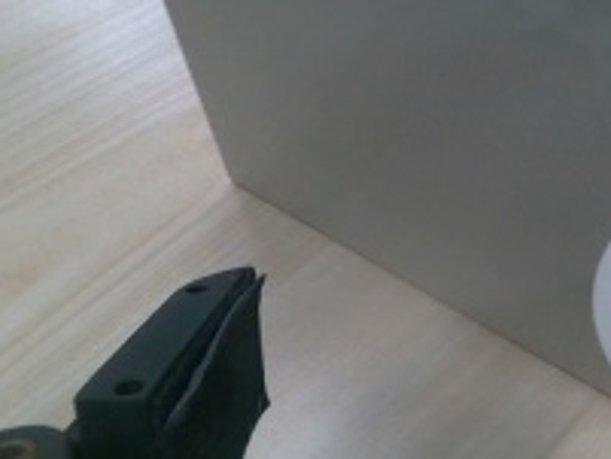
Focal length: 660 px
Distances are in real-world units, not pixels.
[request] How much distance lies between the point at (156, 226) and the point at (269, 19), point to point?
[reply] 9.2cm or so.
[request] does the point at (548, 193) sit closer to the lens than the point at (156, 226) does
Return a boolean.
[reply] True
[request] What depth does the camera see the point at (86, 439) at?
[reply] 7.5cm from the camera.
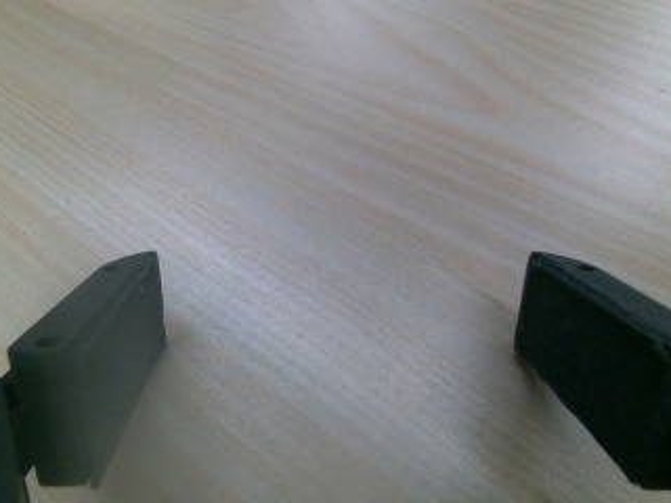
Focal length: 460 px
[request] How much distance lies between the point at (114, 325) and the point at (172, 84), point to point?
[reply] 9.9cm or so.
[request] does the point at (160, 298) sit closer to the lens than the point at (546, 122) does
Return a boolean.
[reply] True
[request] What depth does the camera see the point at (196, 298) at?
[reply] 10.7cm from the camera.
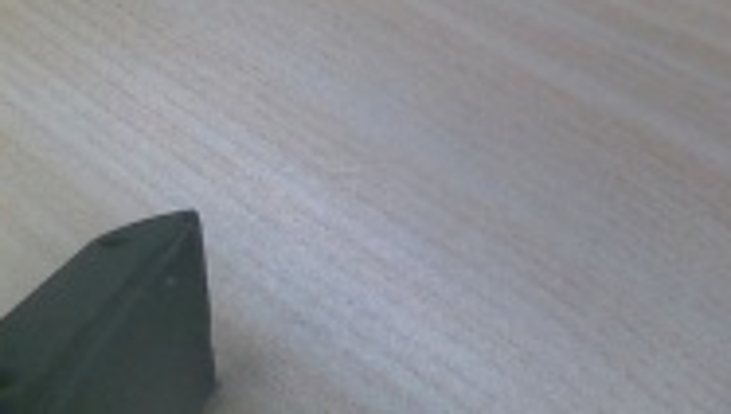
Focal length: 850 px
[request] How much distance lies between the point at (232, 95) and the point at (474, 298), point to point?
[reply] 4.8cm or so.
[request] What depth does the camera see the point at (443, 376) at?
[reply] 10.3cm from the camera.
